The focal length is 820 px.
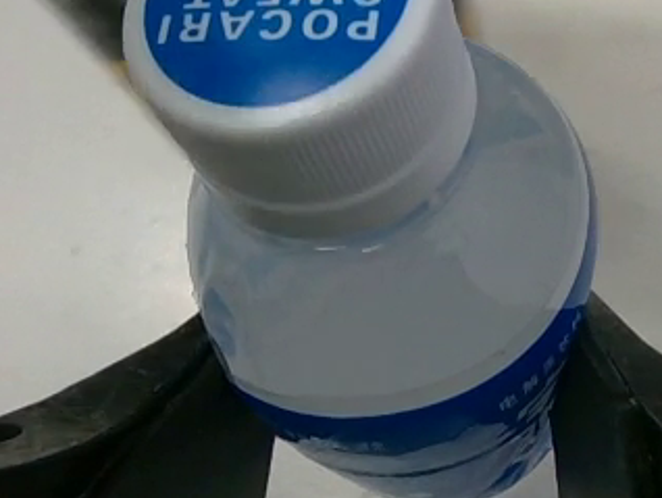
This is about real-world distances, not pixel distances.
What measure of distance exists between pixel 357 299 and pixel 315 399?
0.54 inches

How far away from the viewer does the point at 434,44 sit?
6.9 cm

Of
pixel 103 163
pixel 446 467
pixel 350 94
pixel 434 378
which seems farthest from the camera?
pixel 103 163

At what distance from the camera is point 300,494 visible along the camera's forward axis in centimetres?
28.2

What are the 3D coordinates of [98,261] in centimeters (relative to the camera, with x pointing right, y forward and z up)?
(-8.7, 32.8, -0.4)

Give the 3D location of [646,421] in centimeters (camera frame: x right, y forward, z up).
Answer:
(3.0, 7.7, -1.7)

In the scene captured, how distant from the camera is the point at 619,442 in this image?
0.248 ft

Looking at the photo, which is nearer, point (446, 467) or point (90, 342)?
point (446, 467)

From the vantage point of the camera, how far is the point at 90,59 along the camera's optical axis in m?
0.361

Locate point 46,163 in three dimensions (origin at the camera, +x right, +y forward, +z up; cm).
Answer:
(-11.4, 34.8, 3.5)

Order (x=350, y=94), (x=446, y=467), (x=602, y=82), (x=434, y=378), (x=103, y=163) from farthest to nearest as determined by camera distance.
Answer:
(x=103, y=163) > (x=602, y=82) > (x=446, y=467) > (x=434, y=378) > (x=350, y=94)

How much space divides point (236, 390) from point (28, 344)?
23.3cm

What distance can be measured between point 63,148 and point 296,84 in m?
0.303

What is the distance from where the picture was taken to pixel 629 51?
1.005 feet

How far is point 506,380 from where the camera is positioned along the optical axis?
98 millimetres

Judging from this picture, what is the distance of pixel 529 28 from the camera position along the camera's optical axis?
320 mm

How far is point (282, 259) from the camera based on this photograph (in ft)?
0.304

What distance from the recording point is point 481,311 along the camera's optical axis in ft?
0.304

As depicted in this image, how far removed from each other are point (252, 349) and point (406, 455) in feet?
0.084

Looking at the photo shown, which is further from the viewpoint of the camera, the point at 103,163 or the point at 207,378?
the point at 103,163

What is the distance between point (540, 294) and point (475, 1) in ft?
0.856

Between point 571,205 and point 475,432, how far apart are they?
3.2cm

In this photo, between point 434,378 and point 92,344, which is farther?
point 92,344
